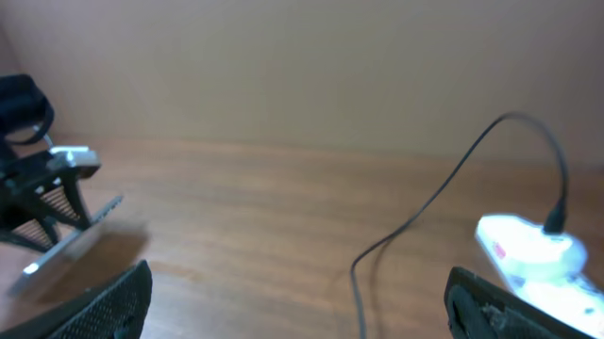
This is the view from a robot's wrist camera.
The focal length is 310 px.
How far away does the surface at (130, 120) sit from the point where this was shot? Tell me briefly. Roughly 79.3 cm.
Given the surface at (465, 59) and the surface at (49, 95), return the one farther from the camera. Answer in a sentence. It's the surface at (49, 95).
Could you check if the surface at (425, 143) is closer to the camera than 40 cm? nope
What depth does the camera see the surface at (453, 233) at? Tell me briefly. Looks like 39.1 cm.
